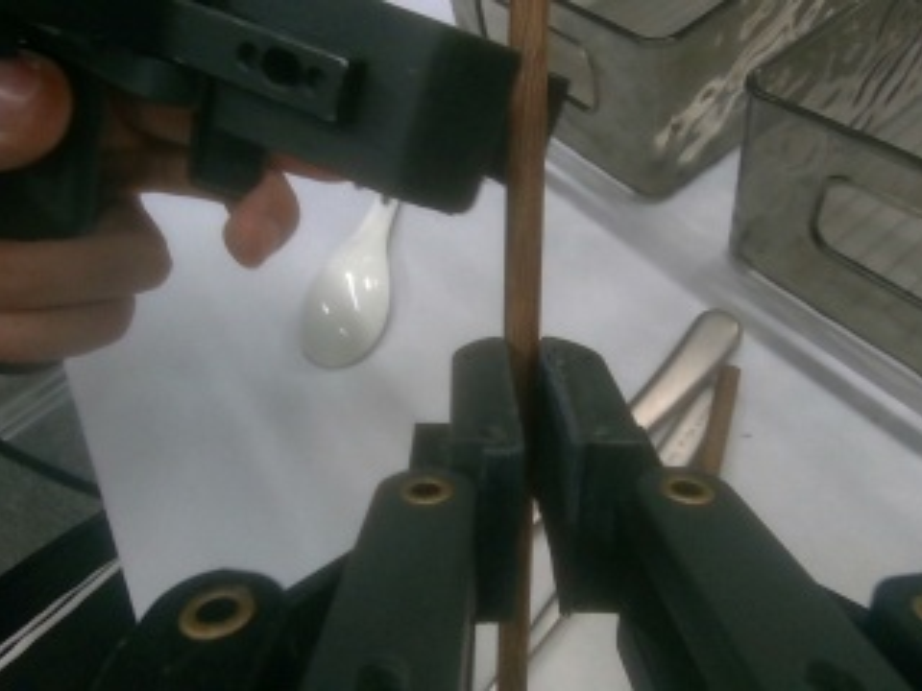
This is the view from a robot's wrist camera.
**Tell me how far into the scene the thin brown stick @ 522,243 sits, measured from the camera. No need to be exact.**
9 cm

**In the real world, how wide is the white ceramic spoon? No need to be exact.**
3 cm

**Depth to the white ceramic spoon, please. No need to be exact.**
27 cm

